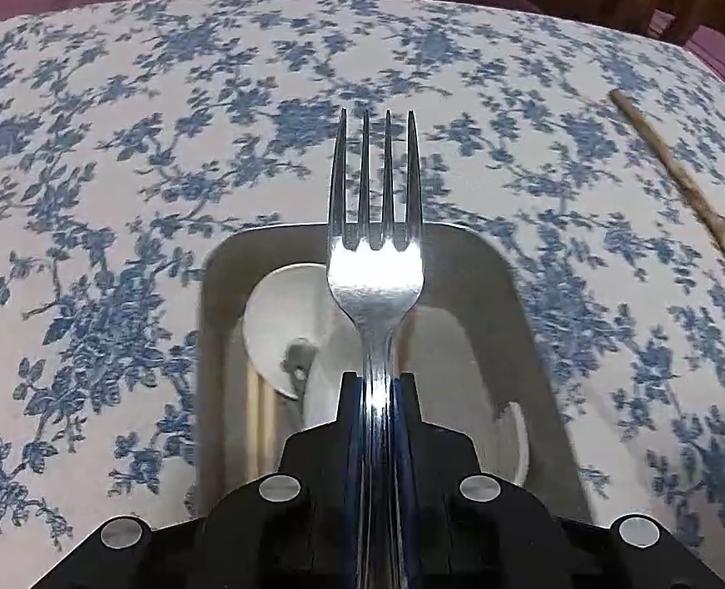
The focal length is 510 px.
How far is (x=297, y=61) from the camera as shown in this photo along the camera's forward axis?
1.313ft

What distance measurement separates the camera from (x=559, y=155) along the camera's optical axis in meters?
0.356

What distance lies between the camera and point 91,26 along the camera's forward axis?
0.425 m

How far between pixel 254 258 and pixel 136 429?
0.090 meters

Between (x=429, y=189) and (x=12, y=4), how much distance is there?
3.325ft

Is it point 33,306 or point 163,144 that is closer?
point 33,306

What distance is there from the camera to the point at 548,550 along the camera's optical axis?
0.066m

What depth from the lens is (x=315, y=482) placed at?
0.284ft

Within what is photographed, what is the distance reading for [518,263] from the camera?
0.282 meters

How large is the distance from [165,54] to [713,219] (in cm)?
48.4

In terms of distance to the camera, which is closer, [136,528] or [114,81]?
[136,528]

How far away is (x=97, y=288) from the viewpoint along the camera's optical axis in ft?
0.788

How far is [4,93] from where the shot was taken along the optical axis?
0.341m

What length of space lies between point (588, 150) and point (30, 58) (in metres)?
0.516

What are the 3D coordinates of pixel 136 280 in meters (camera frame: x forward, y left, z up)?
(0.245, 0.116, 0.006)

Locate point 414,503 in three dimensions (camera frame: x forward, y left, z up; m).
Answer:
(0.080, -0.008, -0.035)

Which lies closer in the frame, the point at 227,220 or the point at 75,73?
the point at 227,220

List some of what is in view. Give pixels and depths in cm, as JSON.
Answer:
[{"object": "blue-flowered cloth", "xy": [47, 212], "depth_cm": 26.7}, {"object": "fork", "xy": [376, 270], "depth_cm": 14.7}, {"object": "metal tray", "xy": [506, 298], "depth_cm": 20.6}]
